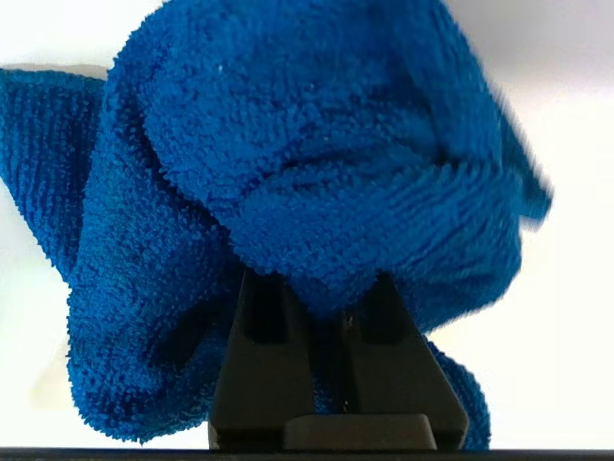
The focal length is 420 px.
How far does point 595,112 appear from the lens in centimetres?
17.2

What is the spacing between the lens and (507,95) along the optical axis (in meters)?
0.17

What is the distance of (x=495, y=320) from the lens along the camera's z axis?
193 mm

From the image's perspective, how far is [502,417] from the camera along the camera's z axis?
20.4 cm

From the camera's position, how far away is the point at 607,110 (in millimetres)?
172

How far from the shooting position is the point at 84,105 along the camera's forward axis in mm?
145

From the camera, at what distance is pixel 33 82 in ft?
0.47

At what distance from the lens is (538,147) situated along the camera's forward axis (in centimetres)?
17.6
